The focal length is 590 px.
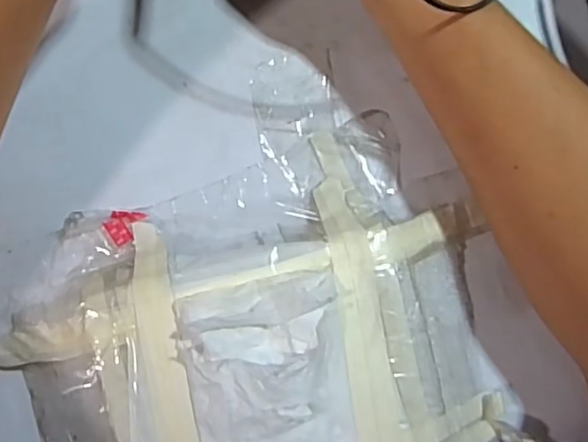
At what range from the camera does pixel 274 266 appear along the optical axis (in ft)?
0.963

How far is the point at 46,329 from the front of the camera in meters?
0.293

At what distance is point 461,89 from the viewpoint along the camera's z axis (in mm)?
291

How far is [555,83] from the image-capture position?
281 millimetres

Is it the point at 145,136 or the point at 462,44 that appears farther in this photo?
the point at 145,136

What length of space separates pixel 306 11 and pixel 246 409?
8.39 inches

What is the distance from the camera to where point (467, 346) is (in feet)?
1.091

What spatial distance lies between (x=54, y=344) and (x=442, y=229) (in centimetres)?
21.3

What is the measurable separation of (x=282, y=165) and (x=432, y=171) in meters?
0.083

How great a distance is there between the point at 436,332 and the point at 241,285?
106mm

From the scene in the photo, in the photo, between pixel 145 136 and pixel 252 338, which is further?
pixel 145 136

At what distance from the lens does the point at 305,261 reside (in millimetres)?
298

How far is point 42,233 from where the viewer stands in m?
0.307

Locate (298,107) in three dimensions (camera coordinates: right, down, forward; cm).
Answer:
(0.2, -6.2, 33.1)

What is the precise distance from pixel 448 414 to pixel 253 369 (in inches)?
4.35

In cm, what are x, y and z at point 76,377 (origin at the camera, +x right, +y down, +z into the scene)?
(-11.0, 7.9, 28.7)

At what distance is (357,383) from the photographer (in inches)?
11.65

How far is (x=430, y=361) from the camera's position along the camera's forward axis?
1.010 ft

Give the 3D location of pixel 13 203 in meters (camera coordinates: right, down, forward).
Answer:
(-0.150, -0.010, 0.304)

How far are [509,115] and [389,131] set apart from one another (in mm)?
69
